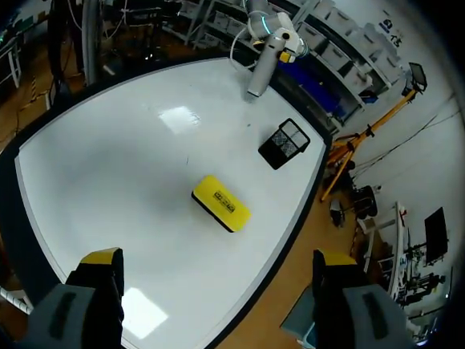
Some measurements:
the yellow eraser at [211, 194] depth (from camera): 29.6 cm
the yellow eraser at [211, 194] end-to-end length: 10.9 cm
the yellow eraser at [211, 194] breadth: 5.2 cm
